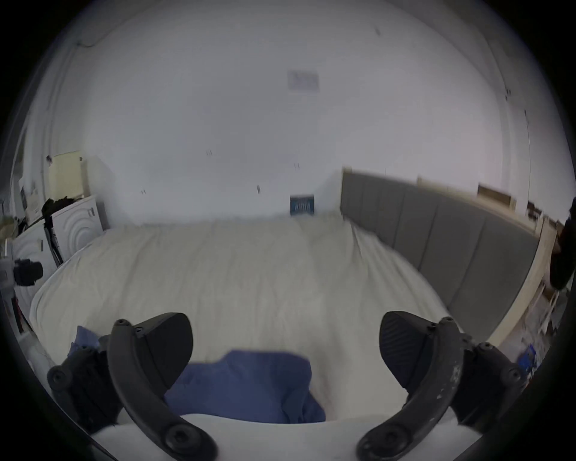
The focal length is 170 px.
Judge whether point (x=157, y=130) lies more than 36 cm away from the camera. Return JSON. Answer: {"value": true}
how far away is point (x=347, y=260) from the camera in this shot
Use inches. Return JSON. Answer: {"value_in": 23.7}
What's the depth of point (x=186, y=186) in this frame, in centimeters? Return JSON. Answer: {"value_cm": 108.7}
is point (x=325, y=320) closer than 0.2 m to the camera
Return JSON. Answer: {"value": false}
